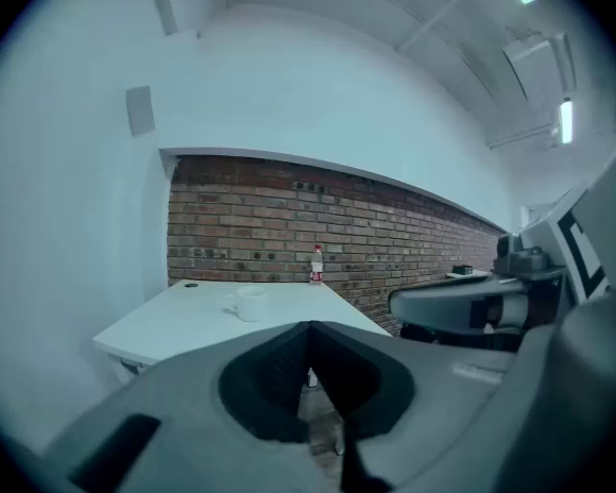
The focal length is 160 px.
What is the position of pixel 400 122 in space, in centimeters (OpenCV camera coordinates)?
(67.5, -89.3, 89.8)

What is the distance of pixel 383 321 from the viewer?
1141mm

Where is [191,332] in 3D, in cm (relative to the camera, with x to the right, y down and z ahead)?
(-31.6, 23.4, 34.8)

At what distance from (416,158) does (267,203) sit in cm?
109.5

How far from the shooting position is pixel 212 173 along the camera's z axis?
0.749m

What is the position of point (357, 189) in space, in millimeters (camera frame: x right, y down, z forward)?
(326, -374, 1002)

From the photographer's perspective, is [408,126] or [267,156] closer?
[267,156]

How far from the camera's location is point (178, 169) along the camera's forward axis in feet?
2.260

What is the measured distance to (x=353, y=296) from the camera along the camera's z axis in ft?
3.391

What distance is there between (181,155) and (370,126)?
1128mm

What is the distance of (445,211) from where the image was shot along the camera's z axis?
51.79 inches

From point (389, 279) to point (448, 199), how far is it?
88.3cm

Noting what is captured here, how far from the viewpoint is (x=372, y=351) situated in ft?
0.210

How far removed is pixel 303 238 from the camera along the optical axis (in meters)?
0.916

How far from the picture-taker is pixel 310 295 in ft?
2.376

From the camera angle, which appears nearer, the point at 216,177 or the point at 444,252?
the point at 216,177

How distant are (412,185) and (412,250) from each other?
519mm

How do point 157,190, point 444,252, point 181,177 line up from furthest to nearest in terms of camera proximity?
point 444,252 > point 181,177 > point 157,190

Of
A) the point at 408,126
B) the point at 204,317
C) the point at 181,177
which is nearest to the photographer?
the point at 204,317

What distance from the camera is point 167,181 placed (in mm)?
655

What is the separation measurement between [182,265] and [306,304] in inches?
27.26

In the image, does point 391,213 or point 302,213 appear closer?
point 302,213

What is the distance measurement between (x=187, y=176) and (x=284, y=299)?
2.700ft
